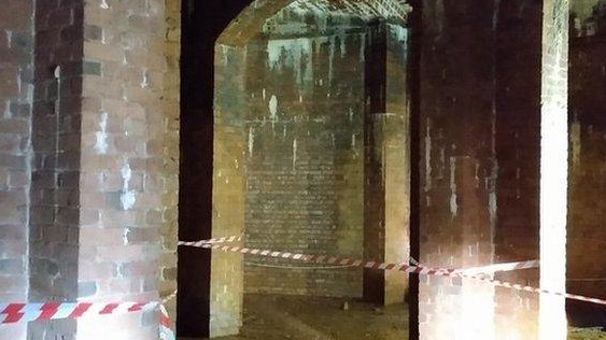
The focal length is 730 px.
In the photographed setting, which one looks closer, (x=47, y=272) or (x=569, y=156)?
(x=47, y=272)

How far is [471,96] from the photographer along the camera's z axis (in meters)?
6.60

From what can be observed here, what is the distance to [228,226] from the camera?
946cm

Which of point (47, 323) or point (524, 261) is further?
point (524, 261)

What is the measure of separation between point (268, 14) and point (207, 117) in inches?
59.4

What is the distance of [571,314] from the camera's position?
10.5 m

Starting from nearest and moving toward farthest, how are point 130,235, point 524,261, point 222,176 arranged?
point 130,235 → point 524,261 → point 222,176

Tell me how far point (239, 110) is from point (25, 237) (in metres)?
5.69

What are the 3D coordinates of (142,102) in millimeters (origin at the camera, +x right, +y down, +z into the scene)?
(-816, -342, 3761)

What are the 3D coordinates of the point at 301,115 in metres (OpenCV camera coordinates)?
(-0.01, -0.98, 13.20)

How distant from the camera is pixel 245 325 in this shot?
996 cm

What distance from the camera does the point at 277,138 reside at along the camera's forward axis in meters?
13.4

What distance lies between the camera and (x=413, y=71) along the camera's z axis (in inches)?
293

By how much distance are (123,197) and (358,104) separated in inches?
372

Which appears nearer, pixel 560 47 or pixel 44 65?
pixel 44 65

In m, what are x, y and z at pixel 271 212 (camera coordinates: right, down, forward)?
(-0.56, 0.77, 13.28)

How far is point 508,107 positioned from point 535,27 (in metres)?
0.73

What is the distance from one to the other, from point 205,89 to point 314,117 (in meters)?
4.04

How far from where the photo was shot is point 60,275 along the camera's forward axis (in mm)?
3711

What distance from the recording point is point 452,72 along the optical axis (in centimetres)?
667

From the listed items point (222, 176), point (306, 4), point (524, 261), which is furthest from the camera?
point (306, 4)

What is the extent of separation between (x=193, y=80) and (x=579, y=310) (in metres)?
6.39

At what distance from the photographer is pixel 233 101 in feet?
31.1
